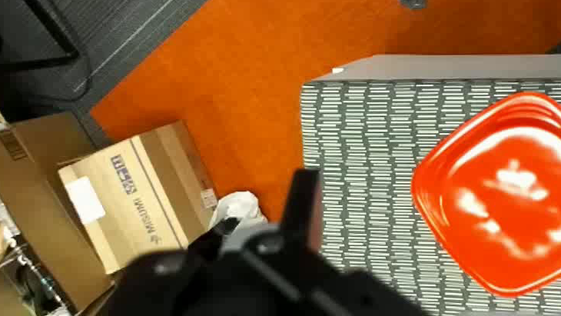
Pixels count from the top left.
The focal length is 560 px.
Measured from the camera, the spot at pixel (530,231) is 0.75 meters away.
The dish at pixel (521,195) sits 0.74 meters from the camera.
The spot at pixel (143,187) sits 1.39 meters from the camera.
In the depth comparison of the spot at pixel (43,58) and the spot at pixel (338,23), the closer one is the spot at pixel (338,23).
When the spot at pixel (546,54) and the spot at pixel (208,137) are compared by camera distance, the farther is the spot at pixel (208,137).
